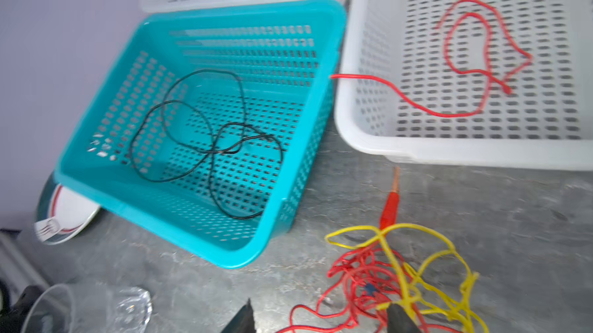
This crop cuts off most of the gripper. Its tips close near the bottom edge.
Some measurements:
Work out how much the end effector should move sideways and vertically to point at the teal perforated basket at (274, 43).
(A) 5.6 centimeters to the left / 11.7 centimeters up
(B) 5.6 centimeters to the right / 11.7 centimeters up
(C) 5.6 centimeters to the left / 11.7 centimeters down
(D) 5.6 centimeters to the right / 11.7 centimeters down
Answer: A
Before grasping the white basket at (562, 124), does the gripper need to go left?
(A) Yes
(B) No
Answer: B
In the wrist camera, up or down from the end effector centerline, how far is the white basket at (562, 124)?
(A) 4.3 centimeters down
(B) 4.3 centimeters up
Answer: B
